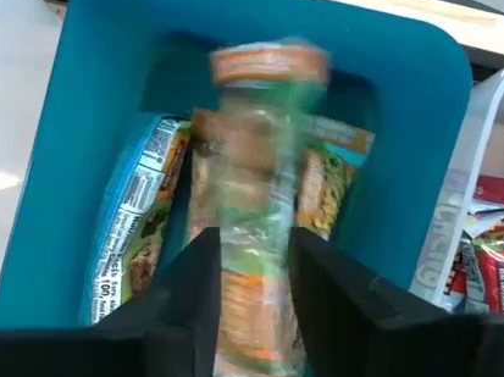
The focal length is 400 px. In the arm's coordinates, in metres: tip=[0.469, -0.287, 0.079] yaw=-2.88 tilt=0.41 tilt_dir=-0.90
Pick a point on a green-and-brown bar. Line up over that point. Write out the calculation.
Green-and-brown bar: at (255, 186)
Spot straight below the gripper: (261, 225)
Offset right in the picture ≈ -0.002 m
Offset up in the picture ≈ 0.015 m
Picture right, in the arm's axes = (cos(yaw), sin(yaw)) = (cos(-2.88), sin(-2.88)) = (-0.966, -0.259)
Picture up, in the arm's axes = (-sin(yaw), cos(yaw)) = (0.259, -0.966)
Move = offset right × picture right + offset up × picture up = -0.002 × (-0.966, -0.259) + 0.015 × (0.259, -0.966) = (0.006, -0.014) m
Target = tip + move = (0.469, -0.287) + (0.006, -0.014) = (0.475, -0.301) m
Length of the move = √(0.006² + (-0.014)²) = 0.015 m
Lined up already (within 0.02 m)? 0.015 < 0.02, so yes
